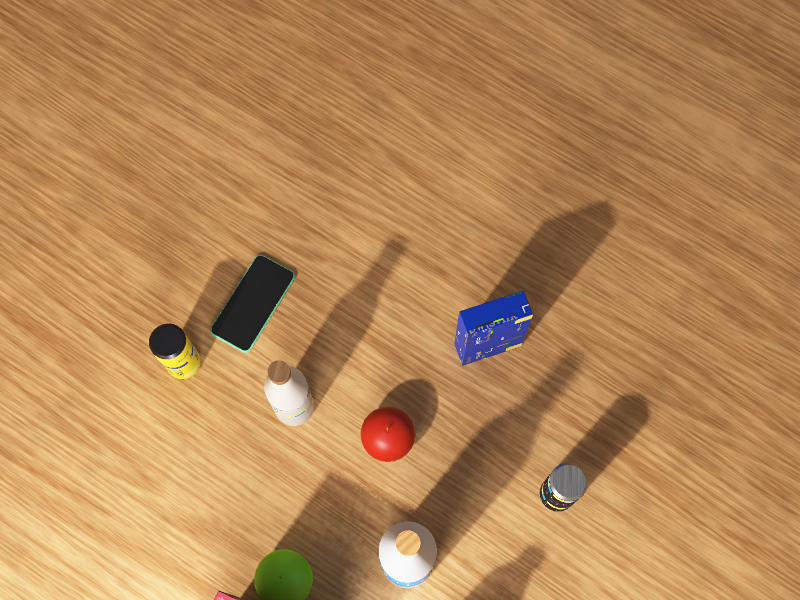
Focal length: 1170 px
I'd like the distance from the camera to the box at pixel (x=492, y=327). -> 1.62 m
Camera distance of the spot at pixel (x=290, y=405)? -> 1.63 m
What depth would a depth sensor at the camera report for the can at pixel (x=563, y=487)? -> 1.60 m
Now find how far the phone at pixel (x=252, y=303) is from the box at pixel (x=492, y=327). -> 0.41 m
How far away does the phone at pixel (x=252, y=303) sit from the point where this was shot? -> 1.81 m
More than 0.75 m between the camera and the spot at pixel (x=686, y=507)? -> yes
